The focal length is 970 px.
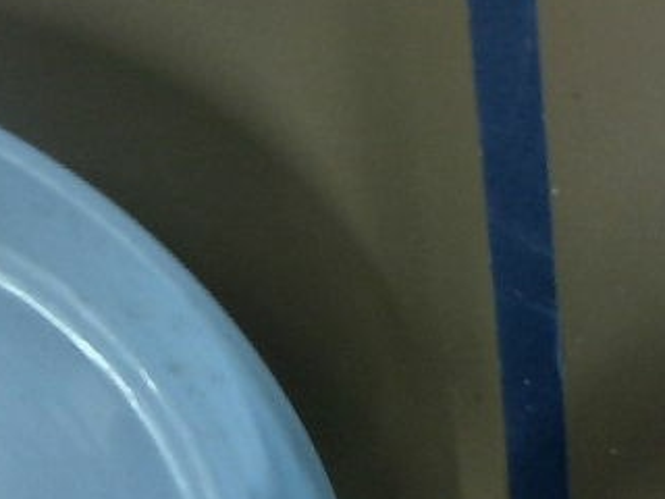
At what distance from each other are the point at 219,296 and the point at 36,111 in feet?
0.133

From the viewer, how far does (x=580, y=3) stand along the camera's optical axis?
0.472ft

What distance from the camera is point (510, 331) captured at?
0.156m

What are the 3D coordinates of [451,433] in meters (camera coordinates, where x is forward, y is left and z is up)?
(0.161, -0.020, -0.030)

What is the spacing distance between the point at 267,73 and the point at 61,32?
32 mm

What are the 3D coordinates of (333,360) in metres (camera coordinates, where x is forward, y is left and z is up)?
(0.157, 0.000, -0.018)

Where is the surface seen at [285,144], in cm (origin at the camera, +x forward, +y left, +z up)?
(14.9, 0.7, 1.6)

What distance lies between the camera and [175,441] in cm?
15.7

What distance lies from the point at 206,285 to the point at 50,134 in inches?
1.34

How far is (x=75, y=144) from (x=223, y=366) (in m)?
0.041

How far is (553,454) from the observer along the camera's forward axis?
0.530ft

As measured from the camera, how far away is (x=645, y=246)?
153 mm

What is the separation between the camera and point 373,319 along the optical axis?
15.6 cm

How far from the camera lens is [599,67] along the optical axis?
146 mm

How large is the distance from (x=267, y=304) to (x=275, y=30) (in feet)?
0.141

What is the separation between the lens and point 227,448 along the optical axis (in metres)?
0.154

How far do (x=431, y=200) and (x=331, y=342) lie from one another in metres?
0.028

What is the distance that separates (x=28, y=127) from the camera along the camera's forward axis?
0.486 ft
